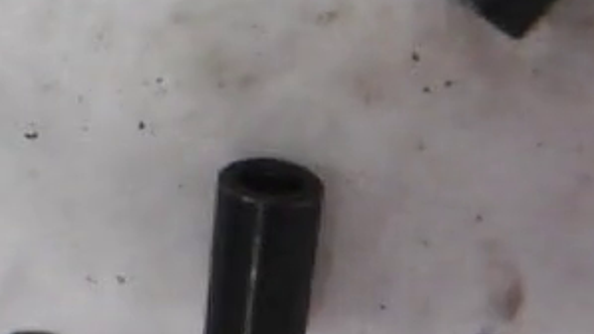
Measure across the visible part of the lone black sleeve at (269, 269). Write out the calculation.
Actual size: about 1.7 cm
Opposite edges: (209, 264), (312, 273)
Size in pixels = sqrt((312 - 209)^2 + (273 - 264)^2) = 103 px
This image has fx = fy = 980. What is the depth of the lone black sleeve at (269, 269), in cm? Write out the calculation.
Depth = focal length * actual size / size in pixels = 980 * 1.7 / 103 = 16.2 cm
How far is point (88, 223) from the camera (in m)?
0.17
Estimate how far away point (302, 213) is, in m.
0.16
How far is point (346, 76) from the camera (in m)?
0.16
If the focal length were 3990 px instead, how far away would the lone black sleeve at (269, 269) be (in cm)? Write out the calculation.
Depth = focal length * actual size / size in pixels = 3990 * 1.7 / 103 = 65.9 cm
